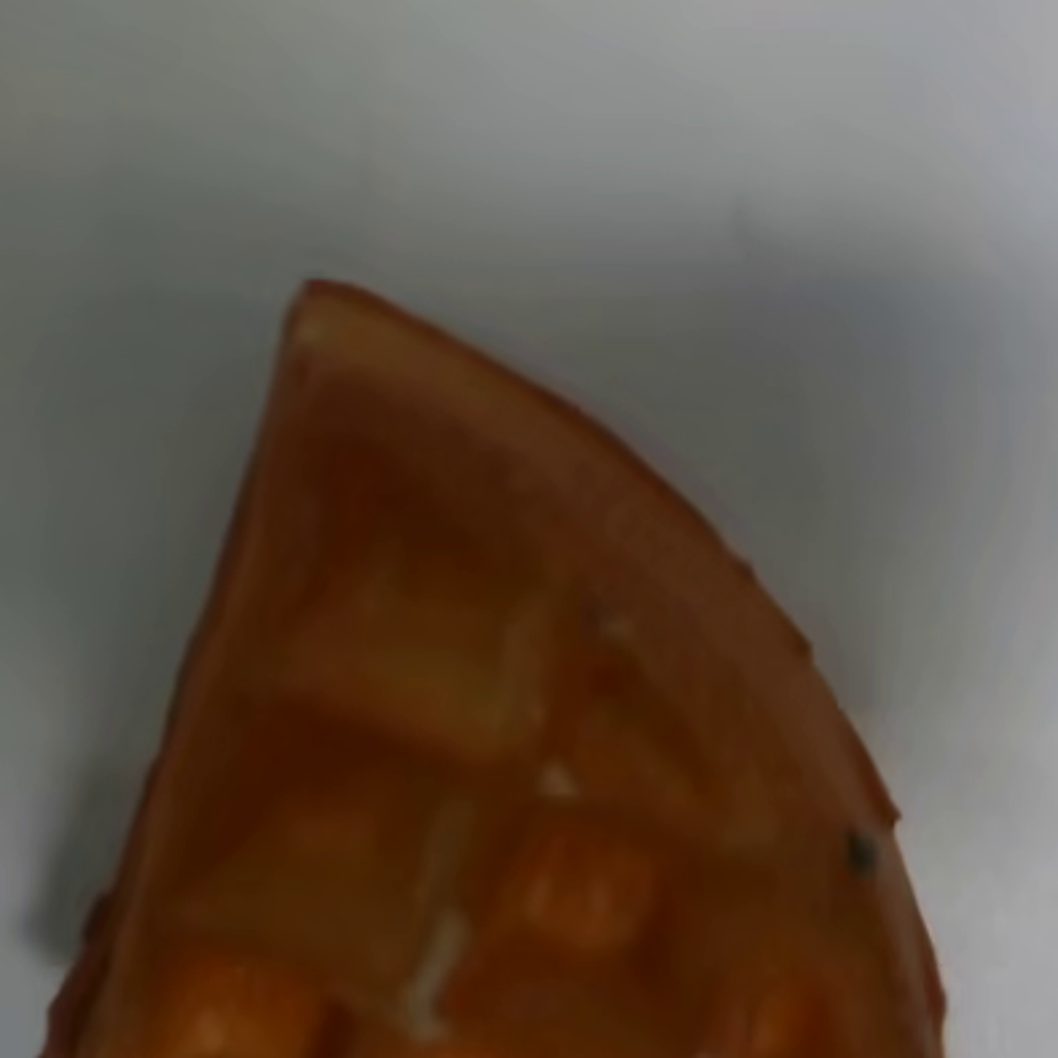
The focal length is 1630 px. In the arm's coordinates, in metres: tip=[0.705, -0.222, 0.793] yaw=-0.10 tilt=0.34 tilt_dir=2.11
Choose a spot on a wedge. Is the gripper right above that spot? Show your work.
Wedge: pixel (516, 876)
Going straight down, the gripper lands at: (464, 946)
Gap right in the picture ≈ 0.003 m
Gap up in the picture ≈ 0.006 m
Picture right, in the arm's axes = (cos(yaw), sin(yaw)) = (cos(-0.10), sin(-0.10)) = (0.995, -0.100)
Picture up, in the arm's axes = (-sin(yaw), cos(yaw)) = (0.100, 0.995)
Move = gap right · picture right + gap up · picture up = 0.003 · (0.995, -0.100) + 0.006 · (0.100, 0.995) = (0.004, 0.006) m
Target = tip + move = (0.705, -0.222) + (0.004, 0.006) = (0.709, -0.216) m
Distance to move = √(0.004² + 0.006²) = 0.007 m
Lined up (within 0.02 m)? 0.007 < 0.02, so yes
